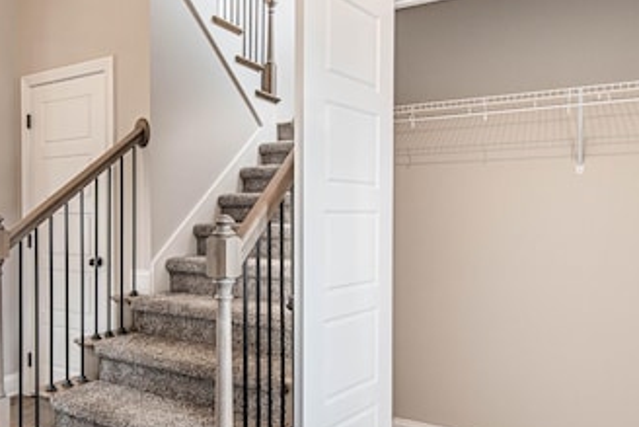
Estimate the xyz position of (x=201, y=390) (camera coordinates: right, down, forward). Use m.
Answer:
(-0.53, 0.78, 2.43)

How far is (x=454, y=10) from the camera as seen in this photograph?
3045 millimetres

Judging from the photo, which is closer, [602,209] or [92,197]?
[602,209]

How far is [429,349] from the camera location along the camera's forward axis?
10.1ft

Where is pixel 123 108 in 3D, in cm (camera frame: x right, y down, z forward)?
(-117, -62, 322)

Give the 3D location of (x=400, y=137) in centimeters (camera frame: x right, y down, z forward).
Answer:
(41, -41, 312)

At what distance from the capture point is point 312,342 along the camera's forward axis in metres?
1.84

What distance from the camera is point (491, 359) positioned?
2.97 meters

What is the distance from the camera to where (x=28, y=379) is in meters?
3.47

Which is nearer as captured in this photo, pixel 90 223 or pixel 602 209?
pixel 602 209

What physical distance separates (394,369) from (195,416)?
125 centimetres

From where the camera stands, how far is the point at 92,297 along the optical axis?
334 cm

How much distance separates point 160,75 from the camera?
324cm

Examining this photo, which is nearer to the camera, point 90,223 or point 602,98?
point 602,98

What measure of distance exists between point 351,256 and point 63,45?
101 inches

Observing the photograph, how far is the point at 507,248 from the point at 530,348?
0.49 m

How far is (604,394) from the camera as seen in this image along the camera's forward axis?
109 inches

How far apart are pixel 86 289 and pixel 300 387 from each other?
208 centimetres

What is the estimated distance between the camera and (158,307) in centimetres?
286

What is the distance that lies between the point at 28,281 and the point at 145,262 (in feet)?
3.31

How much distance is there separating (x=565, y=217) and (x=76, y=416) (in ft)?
7.93
